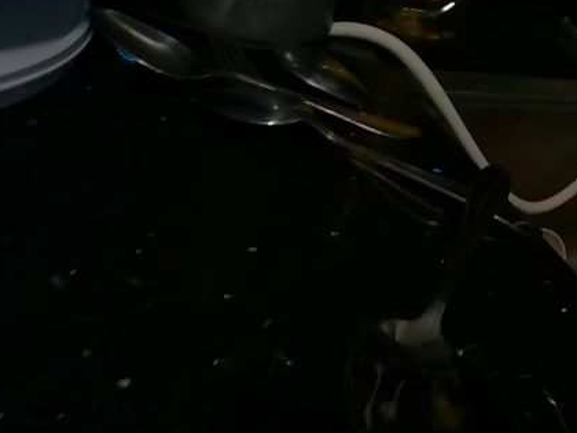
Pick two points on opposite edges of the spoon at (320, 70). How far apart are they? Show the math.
True span ≈ 5.5 cm
Endpoints: (287, 49), (366, 99)
Span in the image = √((366 - 287)² + (99 - 49)²) = 93 px
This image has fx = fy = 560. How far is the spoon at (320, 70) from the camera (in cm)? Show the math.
Depth = focal length × true span / span in the image = 560 × 5.5 / 93 = 33.1 cm
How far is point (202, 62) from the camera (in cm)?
29.9
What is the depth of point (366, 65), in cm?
37.6
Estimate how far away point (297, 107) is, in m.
0.291
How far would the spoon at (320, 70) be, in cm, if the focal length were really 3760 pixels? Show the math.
Depth = focal length × true span / span in the image = 3760 × 5.5 / 93 = 222.4 cm
